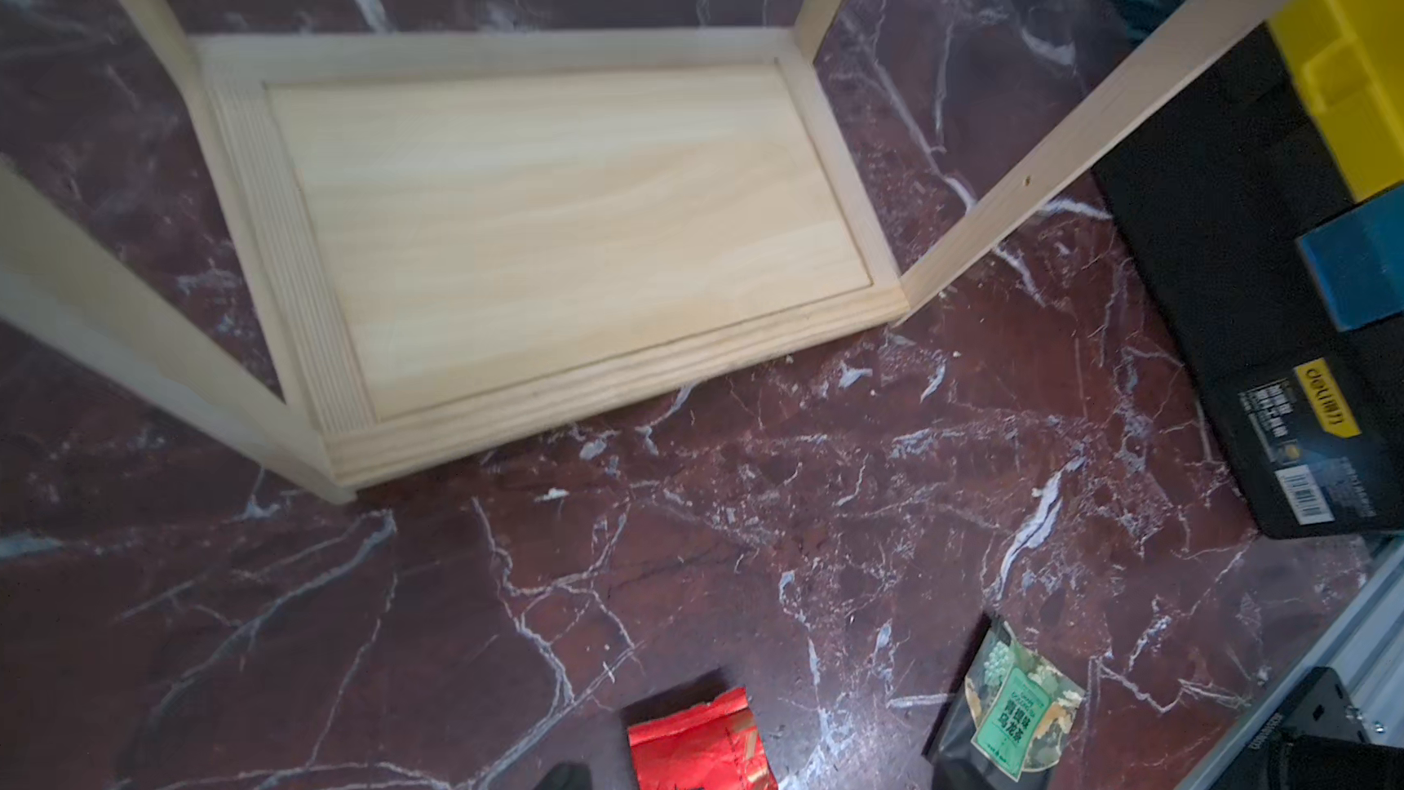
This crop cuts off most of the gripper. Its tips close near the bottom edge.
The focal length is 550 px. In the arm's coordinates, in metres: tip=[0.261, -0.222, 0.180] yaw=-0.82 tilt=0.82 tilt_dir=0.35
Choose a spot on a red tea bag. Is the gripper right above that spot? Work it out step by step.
Red tea bag: pixel (704, 775)
Spot straight below the gripper: (613, 693)
Error right in the image ≈ 0.038 m
Error up in the image ≈ -0.031 m
Image right, in the arm's axes = (cos(yaw), sin(yaw)) = (cos(-0.82), sin(-0.82)) = (0.682, -0.731)
Image up, in the arm's axes = (-sin(yaw), cos(yaw)) = (0.731, 0.682)
Move = error right × image right + error up × image up = 0.038 × (0.682, -0.731) + (-0.031) × (0.731, 0.682) = (0.003, -0.049) m
Target = tip + move = (0.261, -0.222) + (0.003, -0.049) = (0.264, -0.271) m
Distance to move = √(0.003² + (-0.049)²) = 0.049 m
Lined up (within 0.02 m)? 0.049 ≥ 0.02, so no
